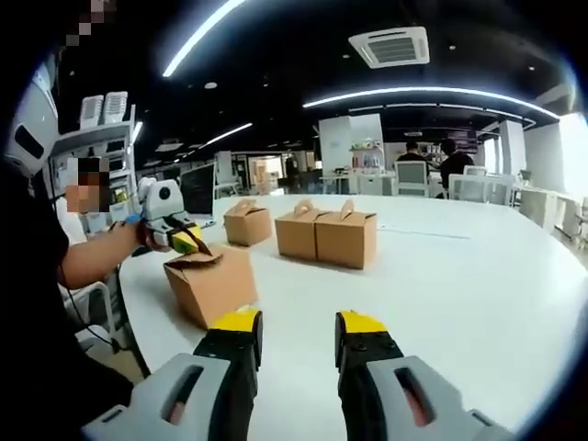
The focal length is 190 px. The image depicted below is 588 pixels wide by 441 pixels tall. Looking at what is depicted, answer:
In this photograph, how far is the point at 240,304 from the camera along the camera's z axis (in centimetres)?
24.2

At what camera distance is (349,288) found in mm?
286

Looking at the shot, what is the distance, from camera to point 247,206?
520 mm

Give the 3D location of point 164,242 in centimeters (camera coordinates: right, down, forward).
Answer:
(-20.1, 3.1, 24.0)

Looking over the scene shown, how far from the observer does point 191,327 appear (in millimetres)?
213

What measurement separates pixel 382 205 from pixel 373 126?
11.985ft

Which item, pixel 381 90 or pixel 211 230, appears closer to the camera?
pixel 211 230

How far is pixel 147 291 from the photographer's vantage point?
11.38 inches

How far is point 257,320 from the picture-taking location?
0.305ft

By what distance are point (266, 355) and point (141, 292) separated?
31.3 centimetres

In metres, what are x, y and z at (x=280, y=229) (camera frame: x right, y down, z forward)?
(-0.038, 0.016, 0.411)

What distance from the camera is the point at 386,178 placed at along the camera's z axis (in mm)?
3122

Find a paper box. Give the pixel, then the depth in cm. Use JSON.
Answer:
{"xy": [209, 279], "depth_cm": 20.6}

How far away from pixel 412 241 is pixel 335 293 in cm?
27.1

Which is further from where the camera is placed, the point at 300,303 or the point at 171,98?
the point at 171,98

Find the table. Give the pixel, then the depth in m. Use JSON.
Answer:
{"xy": [459, 276], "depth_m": 0.244}

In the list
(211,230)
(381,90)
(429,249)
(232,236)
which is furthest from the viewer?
(381,90)

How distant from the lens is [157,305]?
0.828 feet

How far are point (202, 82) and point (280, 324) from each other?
368.4 cm
